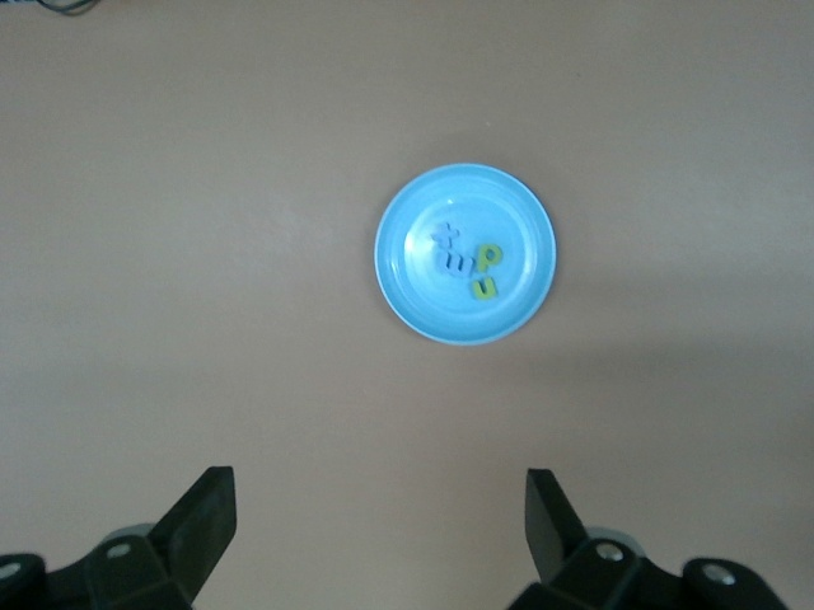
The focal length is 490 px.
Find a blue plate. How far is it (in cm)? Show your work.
Pixel: (464, 238)
Edge pixels: (375, 254), (555, 254)
Span in the image = 555 - 375 = 180 px
Actual span ≈ 19.8 cm
Distance = focal length * actual span / span in the image = 490 * 19.8 / 180 = 53.9 cm
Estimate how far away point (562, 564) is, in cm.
11.1
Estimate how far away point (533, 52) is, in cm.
54.1
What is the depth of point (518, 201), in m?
0.543
